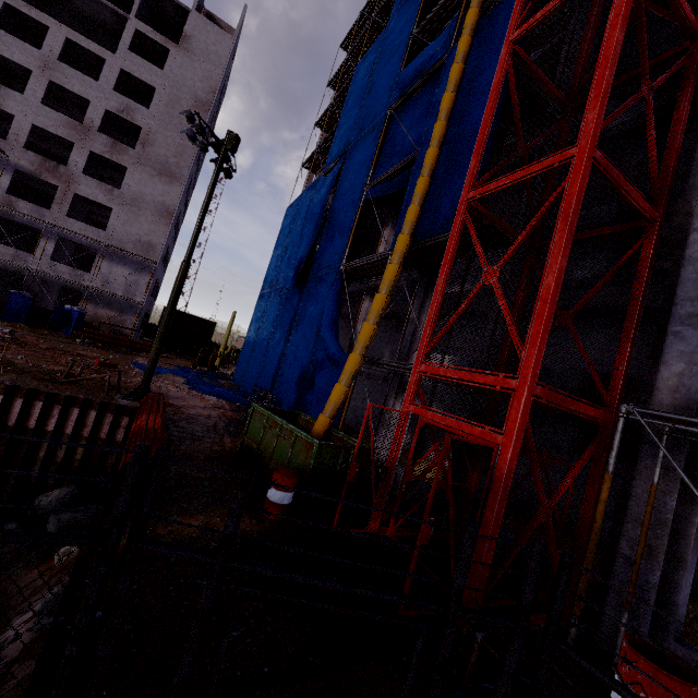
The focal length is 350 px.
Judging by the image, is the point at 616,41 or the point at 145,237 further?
the point at 145,237

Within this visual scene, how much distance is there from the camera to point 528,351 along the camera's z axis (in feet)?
17.8

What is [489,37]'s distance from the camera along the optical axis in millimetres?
11008

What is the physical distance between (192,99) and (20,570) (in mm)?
39505

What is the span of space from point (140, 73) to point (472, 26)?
33951 millimetres

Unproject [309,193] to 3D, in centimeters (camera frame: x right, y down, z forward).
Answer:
(-288, -1125, 2527)

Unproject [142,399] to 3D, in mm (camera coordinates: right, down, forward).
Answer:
(-7319, 1796, 12359)

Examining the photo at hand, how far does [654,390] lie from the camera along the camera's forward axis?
247 inches

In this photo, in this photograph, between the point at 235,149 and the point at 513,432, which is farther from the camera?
the point at 235,149

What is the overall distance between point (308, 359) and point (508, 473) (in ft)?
38.9

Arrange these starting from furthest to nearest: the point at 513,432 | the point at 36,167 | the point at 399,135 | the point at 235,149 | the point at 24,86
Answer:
the point at 24,86 > the point at 36,167 > the point at 399,135 > the point at 235,149 > the point at 513,432

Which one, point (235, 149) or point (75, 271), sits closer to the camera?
point (235, 149)

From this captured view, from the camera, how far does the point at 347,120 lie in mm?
22266

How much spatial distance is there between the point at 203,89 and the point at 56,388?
34.7m

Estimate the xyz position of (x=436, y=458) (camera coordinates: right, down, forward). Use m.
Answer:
(2.03, 2.53, 8.06)

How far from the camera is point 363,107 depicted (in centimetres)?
2006

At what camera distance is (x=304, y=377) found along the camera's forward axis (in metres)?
15.9

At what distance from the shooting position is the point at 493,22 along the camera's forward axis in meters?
11.0

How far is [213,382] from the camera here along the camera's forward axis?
82.3 ft

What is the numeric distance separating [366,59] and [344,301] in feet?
52.2

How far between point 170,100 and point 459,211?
37494 mm

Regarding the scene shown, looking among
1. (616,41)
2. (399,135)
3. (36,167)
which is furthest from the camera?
(36,167)

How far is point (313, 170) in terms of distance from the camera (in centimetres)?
3131
